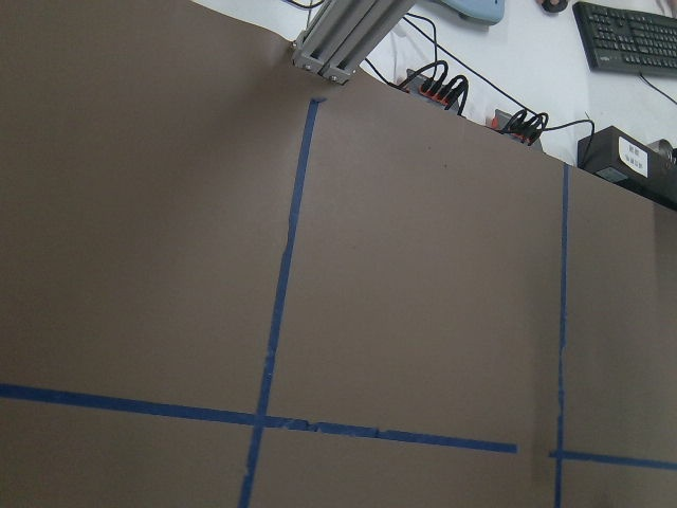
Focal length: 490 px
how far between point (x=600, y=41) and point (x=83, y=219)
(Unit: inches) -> ~40 inches.
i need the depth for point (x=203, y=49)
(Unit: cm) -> ~50 centimetres.
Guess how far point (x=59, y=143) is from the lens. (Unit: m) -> ~0.42 metres.
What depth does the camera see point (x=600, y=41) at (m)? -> ~0.99 metres.
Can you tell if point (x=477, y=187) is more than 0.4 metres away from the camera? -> Yes.
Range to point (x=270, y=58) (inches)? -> ~21 inches.
